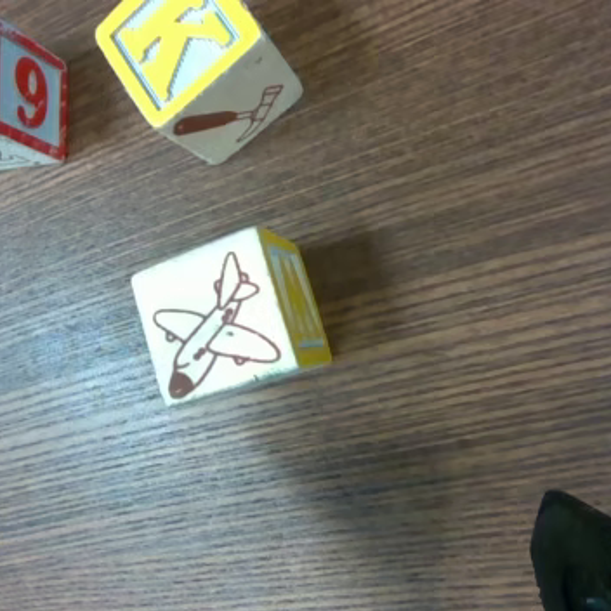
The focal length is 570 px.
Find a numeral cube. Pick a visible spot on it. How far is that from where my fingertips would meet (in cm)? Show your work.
Where the fingertips would meet: at (260, 517), depth ≈ 9.5 cm
Numeral cube: at (226, 304), depth ≈ 11.3 cm
Forward = object depth - fingertip depth = 11.3 - 9.5 = 1.8 cm
Right of the fingertips ≈ -0.7 cm
Down from the fingertips ≈ -3.6 cm
Distance = √(forward² + right² + down²) = √(1.8² + (-0.7)² + (-3.6)²) = 4.1 cm
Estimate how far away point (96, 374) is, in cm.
15.9
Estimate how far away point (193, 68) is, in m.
0.118
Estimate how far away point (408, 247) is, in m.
0.131
